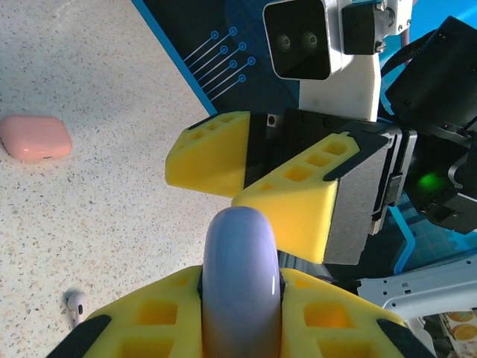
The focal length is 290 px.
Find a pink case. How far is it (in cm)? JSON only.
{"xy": [35, 138], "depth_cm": 26.9}
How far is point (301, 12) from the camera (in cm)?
14.1
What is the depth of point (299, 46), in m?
0.151
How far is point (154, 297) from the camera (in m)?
0.073
